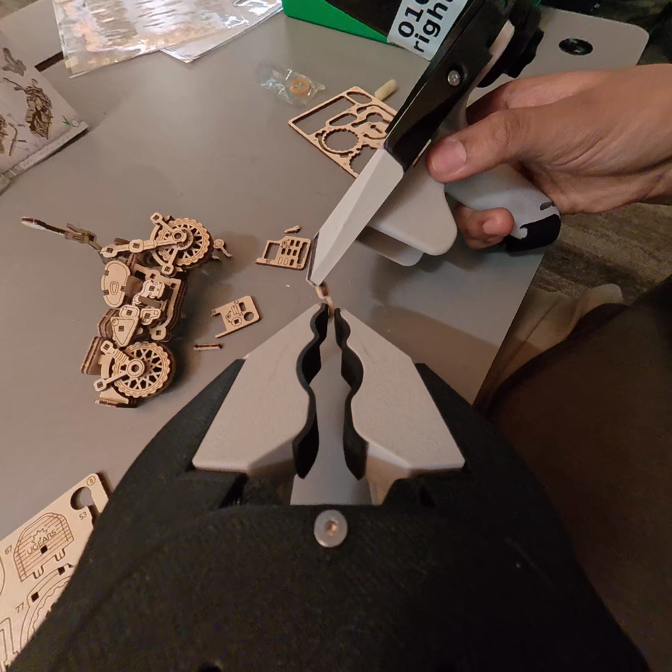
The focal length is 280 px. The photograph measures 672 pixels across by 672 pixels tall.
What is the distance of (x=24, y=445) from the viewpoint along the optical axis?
0.17m

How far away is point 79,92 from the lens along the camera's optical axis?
31.6 cm

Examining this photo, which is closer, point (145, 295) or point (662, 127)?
point (662, 127)

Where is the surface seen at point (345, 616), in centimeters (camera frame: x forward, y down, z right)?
(4.1, 4.0, 0.1)

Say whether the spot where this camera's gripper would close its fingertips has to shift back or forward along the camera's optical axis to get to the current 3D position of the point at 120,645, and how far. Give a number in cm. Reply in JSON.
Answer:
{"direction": "back", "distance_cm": 11.4}

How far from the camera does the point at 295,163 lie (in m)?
0.26

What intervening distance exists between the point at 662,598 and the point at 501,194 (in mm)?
188

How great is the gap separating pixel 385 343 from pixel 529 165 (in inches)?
5.70

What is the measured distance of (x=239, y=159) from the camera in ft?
0.87

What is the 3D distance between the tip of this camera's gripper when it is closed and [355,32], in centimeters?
39.4

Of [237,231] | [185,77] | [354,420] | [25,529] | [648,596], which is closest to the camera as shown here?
[354,420]

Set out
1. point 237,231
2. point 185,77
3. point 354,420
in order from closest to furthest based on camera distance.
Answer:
1. point 354,420
2. point 237,231
3. point 185,77

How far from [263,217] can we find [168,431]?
206mm

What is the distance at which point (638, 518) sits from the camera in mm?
118

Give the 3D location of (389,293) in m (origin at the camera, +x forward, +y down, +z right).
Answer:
(0.203, -0.031, 0.039)

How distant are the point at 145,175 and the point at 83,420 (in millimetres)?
218

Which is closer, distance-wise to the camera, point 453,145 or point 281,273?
point 453,145

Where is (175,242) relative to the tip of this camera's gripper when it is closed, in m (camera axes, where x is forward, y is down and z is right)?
(0.026, -0.045, -0.102)

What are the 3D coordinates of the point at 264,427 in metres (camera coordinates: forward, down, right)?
(0.073, 0.024, -0.018)

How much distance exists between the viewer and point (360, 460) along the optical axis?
0.07 m

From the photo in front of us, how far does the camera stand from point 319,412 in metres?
0.17

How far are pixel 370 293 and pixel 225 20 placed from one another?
447 mm

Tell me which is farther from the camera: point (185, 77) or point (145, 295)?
point (185, 77)

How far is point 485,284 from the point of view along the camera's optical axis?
203 millimetres

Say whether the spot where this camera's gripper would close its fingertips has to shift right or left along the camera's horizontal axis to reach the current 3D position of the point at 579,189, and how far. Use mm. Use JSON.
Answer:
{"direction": "right", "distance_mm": 136}

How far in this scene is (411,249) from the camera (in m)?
0.17

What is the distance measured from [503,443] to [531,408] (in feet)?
0.41
